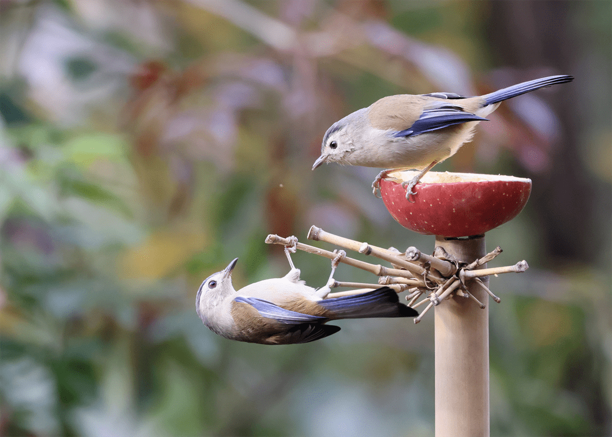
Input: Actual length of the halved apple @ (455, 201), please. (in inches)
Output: 2.9 inches
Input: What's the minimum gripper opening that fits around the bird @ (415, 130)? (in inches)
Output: 2.2 inches
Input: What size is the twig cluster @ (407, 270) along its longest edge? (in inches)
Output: 5.3 inches
